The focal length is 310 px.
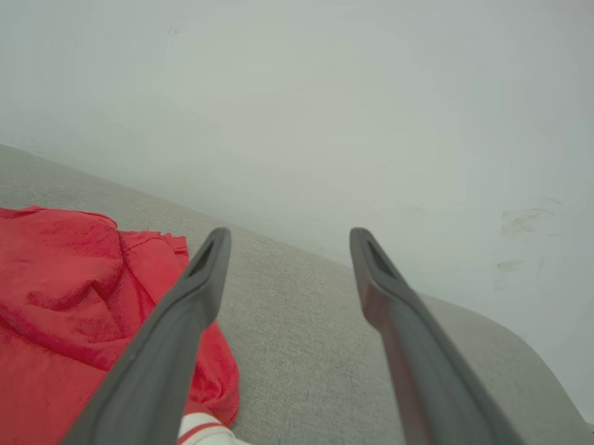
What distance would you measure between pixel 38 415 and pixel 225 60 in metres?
0.577

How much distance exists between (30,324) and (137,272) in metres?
0.106

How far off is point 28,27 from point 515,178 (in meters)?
1.042

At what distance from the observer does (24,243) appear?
0.248 m

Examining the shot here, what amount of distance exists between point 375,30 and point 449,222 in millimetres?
374

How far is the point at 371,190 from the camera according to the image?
23.60 inches

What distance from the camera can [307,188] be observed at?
2.039 feet

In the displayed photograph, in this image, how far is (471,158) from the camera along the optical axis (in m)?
0.545

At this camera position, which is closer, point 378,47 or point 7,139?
point 378,47

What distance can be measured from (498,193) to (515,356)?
0.295 m

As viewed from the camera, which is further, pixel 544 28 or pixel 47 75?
pixel 47 75

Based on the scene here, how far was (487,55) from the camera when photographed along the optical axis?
484 millimetres

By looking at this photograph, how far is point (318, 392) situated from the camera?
25.2 centimetres

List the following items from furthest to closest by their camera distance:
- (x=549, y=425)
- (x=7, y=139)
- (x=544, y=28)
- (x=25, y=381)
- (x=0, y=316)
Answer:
(x=7, y=139), (x=544, y=28), (x=549, y=425), (x=0, y=316), (x=25, y=381)

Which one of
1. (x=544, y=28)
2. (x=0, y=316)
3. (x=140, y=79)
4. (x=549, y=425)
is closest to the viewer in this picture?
(x=0, y=316)

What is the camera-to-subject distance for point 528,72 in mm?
482

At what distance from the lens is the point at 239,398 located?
226 mm

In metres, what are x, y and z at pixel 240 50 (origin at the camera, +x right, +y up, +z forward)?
(-0.105, 0.319, 0.546)

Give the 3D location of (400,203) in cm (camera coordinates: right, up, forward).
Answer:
(20.2, 3.7, 59.8)

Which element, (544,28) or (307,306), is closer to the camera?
(307,306)

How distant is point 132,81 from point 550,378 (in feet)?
2.818

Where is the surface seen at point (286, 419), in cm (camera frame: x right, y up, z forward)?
(-0.8, -14.9, 22.5)

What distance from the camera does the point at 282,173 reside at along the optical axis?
620 millimetres
